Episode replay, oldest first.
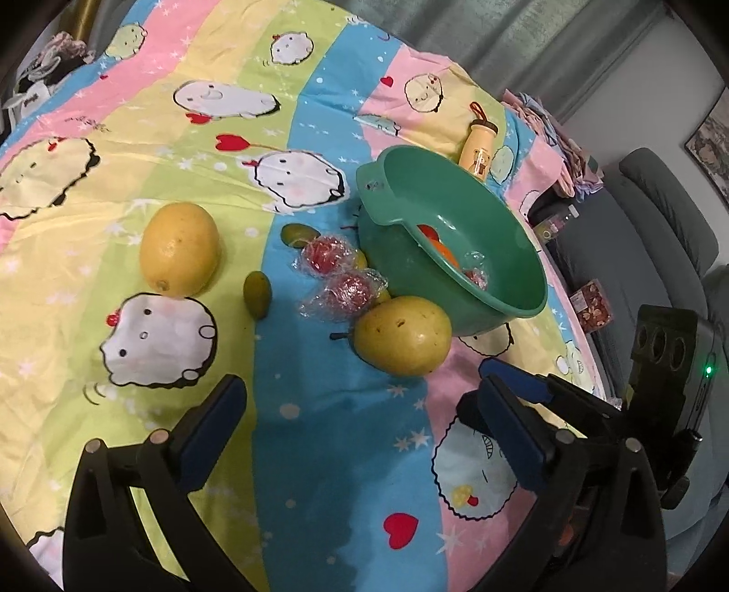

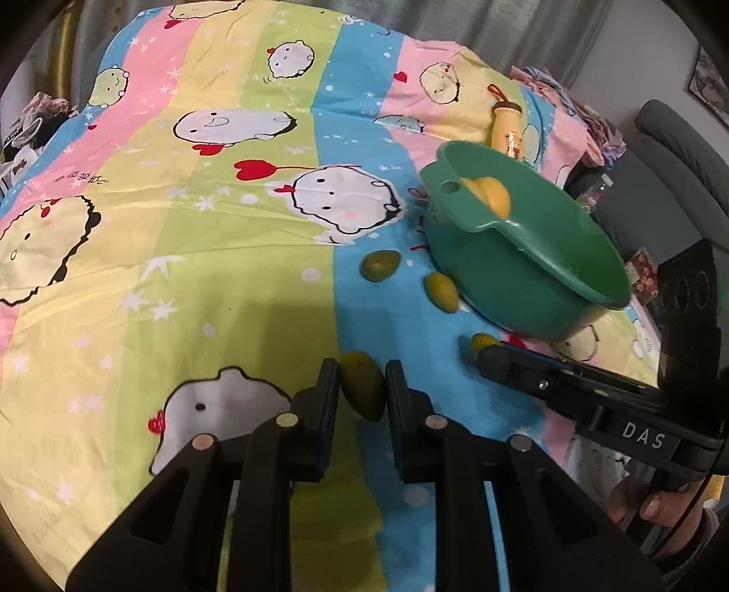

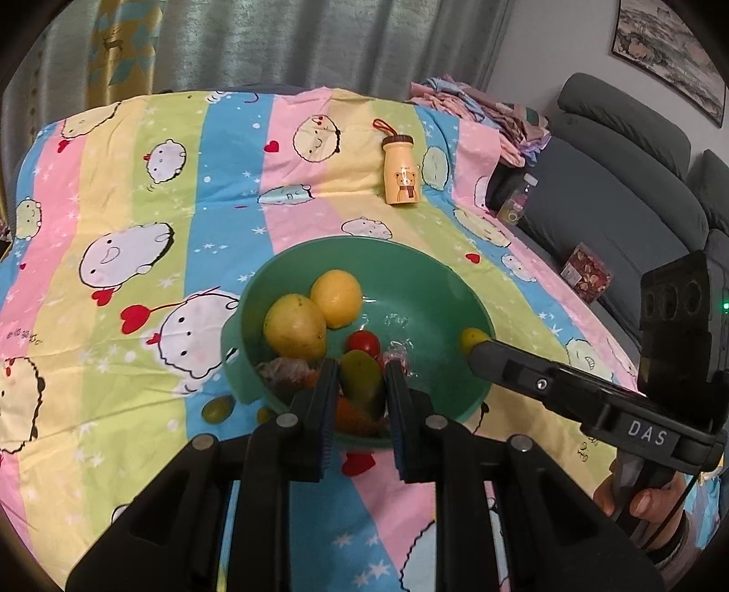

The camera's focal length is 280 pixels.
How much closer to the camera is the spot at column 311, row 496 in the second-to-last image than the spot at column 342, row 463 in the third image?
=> 3.8 in.
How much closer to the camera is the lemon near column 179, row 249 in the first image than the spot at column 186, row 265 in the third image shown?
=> 6.9 in.
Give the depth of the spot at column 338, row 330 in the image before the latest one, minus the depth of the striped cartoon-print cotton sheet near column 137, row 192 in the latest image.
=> -7.1 in.
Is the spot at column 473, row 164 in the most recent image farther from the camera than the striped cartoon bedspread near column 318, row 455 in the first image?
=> Yes.
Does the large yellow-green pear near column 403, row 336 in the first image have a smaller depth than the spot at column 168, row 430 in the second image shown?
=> No.
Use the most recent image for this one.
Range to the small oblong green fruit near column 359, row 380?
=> 4.4 in.
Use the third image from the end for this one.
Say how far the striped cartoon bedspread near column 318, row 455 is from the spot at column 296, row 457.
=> 0.5 in.
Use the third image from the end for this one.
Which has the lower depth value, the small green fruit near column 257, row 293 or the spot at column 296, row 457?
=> The spot at column 296, row 457.
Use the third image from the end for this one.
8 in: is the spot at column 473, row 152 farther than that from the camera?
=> Yes.
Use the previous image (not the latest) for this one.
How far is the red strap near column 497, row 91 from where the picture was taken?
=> 16.6 in.
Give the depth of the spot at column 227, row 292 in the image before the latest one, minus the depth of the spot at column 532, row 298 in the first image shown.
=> -3.5 in.
